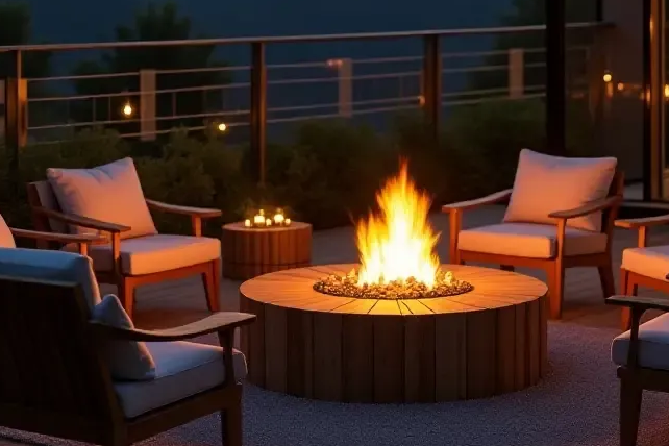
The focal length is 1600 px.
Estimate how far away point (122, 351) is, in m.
4.301
